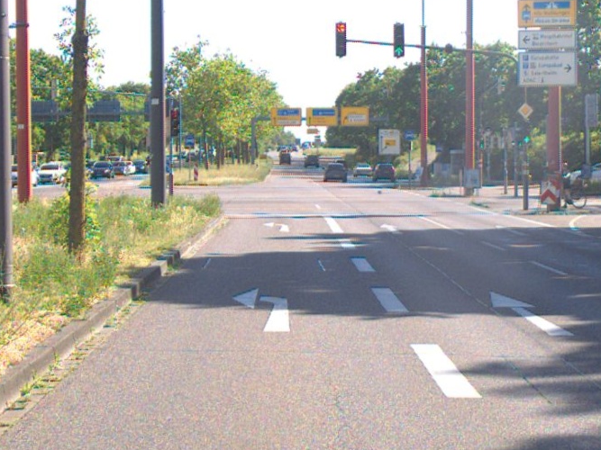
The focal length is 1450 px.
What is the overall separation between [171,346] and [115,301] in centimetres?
266

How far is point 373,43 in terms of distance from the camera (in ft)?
167

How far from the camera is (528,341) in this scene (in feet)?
43.8

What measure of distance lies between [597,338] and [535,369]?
217 cm

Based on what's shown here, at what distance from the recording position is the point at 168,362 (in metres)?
11.5

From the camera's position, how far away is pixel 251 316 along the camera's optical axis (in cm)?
1522

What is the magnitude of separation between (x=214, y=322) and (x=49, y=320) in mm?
2365

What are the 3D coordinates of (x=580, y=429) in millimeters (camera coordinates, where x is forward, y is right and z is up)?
(8858, 1697, -1181)

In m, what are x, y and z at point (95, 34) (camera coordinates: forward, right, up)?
(19.46, -2.76, 2.44)

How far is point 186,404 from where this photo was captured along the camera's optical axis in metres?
9.52

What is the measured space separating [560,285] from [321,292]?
11.7 ft

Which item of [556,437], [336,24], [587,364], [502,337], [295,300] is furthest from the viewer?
[336,24]

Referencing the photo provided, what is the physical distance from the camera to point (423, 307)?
54.3ft

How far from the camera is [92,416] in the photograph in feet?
29.6

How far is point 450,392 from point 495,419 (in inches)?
41.7

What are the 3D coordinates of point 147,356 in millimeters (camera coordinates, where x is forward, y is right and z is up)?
(11866, -1244, -1025)

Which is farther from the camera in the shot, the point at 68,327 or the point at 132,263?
the point at 132,263

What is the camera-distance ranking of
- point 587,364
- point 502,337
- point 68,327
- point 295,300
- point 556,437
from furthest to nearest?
point 295,300 → point 502,337 → point 68,327 → point 587,364 → point 556,437

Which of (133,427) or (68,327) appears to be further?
(68,327)

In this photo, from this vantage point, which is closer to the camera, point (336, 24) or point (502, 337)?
point (502, 337)

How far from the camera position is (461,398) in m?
9.96

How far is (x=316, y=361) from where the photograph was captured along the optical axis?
38.8 feet

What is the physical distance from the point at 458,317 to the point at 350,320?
1272 mm
